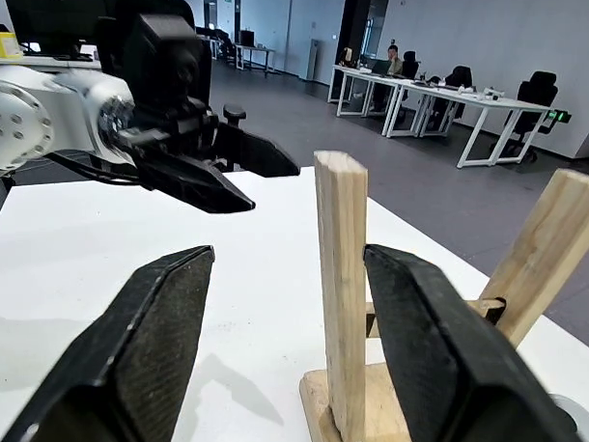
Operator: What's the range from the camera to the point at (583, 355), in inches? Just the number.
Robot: 14.4
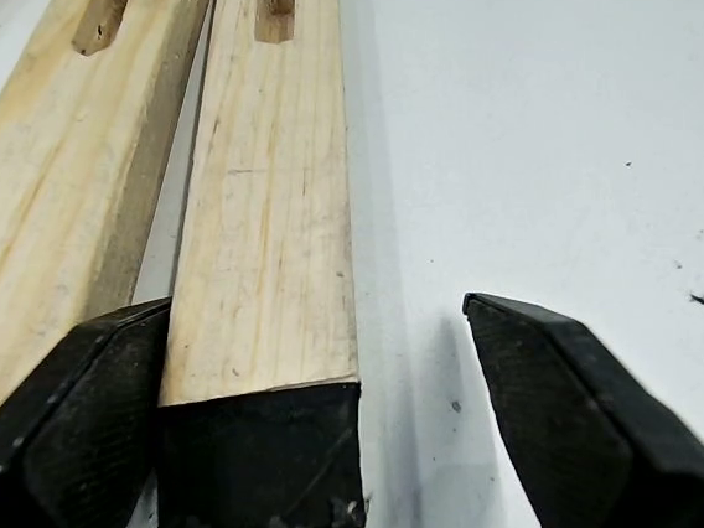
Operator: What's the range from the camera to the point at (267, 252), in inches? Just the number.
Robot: 3.6
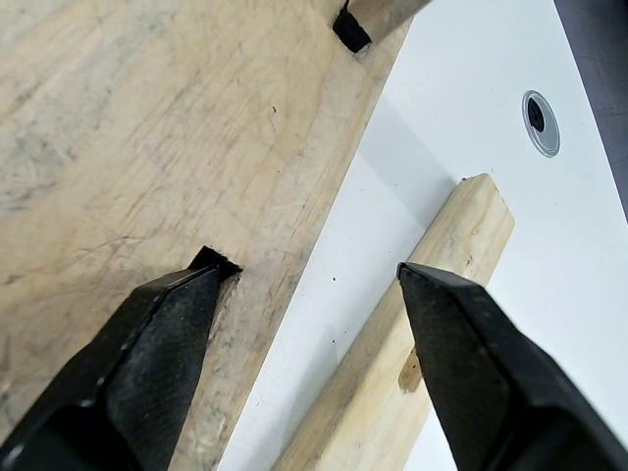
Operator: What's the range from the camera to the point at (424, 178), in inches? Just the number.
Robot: 7.3
